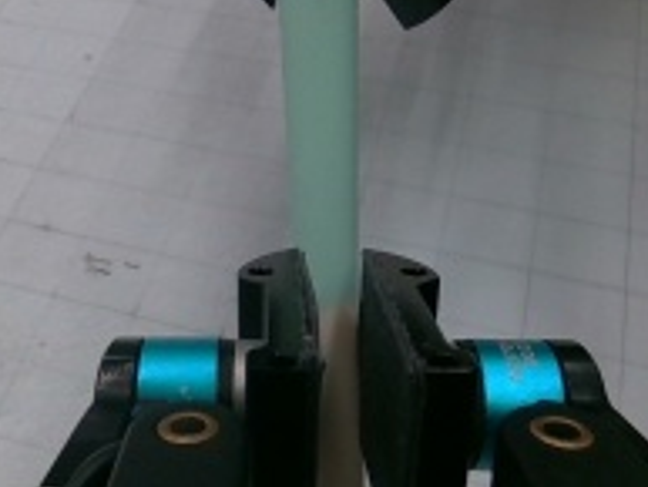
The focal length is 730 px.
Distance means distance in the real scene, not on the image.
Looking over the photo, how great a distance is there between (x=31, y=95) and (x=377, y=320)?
18.1 centimetres

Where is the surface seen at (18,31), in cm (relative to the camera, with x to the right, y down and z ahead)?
(-10.5, -7.3, 24.4)

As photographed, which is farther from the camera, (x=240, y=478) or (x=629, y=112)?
(x=629, y=112)

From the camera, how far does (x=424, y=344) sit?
78 mm

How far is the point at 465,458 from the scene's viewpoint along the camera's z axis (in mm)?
75

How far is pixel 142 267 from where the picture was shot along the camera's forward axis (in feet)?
0.63

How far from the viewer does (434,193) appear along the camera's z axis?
0.678 ft

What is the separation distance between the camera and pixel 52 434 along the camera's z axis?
164mm

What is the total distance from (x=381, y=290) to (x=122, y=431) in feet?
0.12

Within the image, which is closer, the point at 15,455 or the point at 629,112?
the point at 15,455

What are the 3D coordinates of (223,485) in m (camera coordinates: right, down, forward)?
(-0.009, 0.021, 0.061)

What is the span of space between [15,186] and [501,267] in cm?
13.8

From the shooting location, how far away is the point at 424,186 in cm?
20.8

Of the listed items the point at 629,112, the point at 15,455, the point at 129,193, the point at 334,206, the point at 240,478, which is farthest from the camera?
the point at 629,112

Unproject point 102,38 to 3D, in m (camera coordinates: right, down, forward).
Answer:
(-0.075, -0.069, 0.242)

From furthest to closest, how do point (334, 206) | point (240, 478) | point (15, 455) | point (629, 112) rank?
point (629, 112)
point (15, 455)
point (334, 206)
point (240, 478)

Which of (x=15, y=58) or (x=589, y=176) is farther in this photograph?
(x=15, y=58)

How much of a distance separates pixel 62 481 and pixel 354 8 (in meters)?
0.09

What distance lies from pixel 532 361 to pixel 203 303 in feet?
0.39

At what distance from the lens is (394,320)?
83 mm

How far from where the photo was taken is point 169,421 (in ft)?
0.22

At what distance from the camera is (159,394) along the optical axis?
0.08 metres
